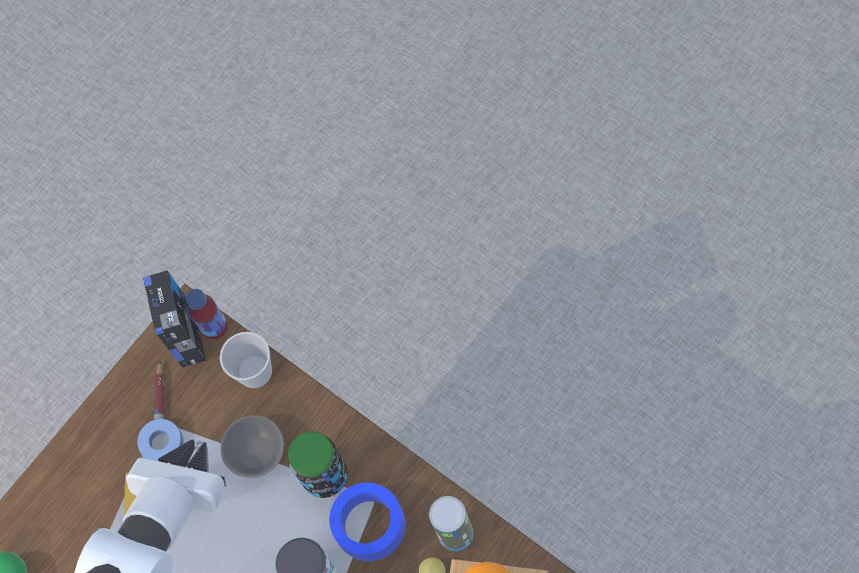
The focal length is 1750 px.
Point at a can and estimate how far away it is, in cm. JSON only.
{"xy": [451, 523], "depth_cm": 250.3}
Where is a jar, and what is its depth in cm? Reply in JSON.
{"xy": [318, 464], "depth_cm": 256.2}
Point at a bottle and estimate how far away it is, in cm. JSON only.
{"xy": [206, 314], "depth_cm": 270.0}
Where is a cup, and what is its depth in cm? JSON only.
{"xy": [247, 359], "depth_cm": 276.8}
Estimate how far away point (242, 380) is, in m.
2.687
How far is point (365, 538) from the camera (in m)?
2.646
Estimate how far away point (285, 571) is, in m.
2.528
